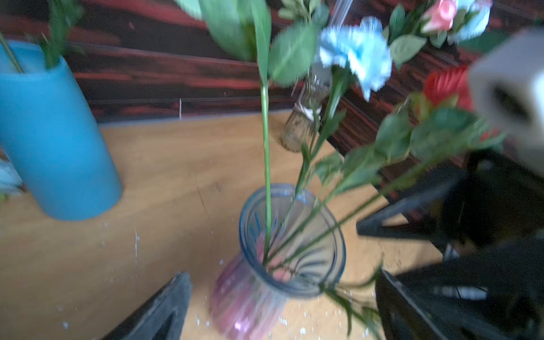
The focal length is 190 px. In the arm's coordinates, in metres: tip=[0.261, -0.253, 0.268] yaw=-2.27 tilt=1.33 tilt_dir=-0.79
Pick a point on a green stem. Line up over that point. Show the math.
Green stem: pixel (263, 85)
Going straight down, the gripper lands: below the picture
Gap right in the picture ≈ -0.027 m
Gap up in the picture ≈ 0.118 m
Picture right, in the arm's axes = (cos(yaw), sin(yaw)) = (cos(-2.27), sin(-2.27)) = (-0.644, -0.765)
Picture up, in the arm's axes = (-sin(yaw), cos(yaw)) = (0.765, -0.644)
Move = gap right × picture right + gap up × picture up = -0.027 × (-0.644, -0.765) + 0.118 × (0.765, -0.644) = (0.108, -0.055) m
New position = tip + move = (0.261, -0.253) + (0.108, -0.055) = (0.369, -0.308) m
Distance to move = √(0.108² + (-0.055)²) = 0.121 m
Lined up already (within 0.02 m)? 0.121 ≥ 0.02, so no
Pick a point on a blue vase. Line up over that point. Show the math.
Blue vase: pixel (53, 146)
Going straight down, the gripper lands: below the picture
Gap right in the picture ≈ -0.230 m
Gap up in the picture ≈ 0.142 m
Picture right, in the arm's axes = (cos(yaw), sin(yaw)) = (cos(-2.27), sin(-2.27)) = (-0.644, -0.765)
Picture up, in the arm's axes = (-sin(yaw), cos(yaw)) = (0.765, -0.644)
Move = gap right × picture right + gap up × picture up = -0.230 × (-0.644, -0.765) + 0.142 × (0.765, -0.644) = (0.257, 0.085) m
New position = tip + move = (0.261, -0.253) + (0.257, 0.085) = (0.518, -0.168) m
Distance to move = √(0.257² + 0.085²) = 0.271 m
Lined up already (within 0.02 m)? 0.271 ≥ 0.02, so no
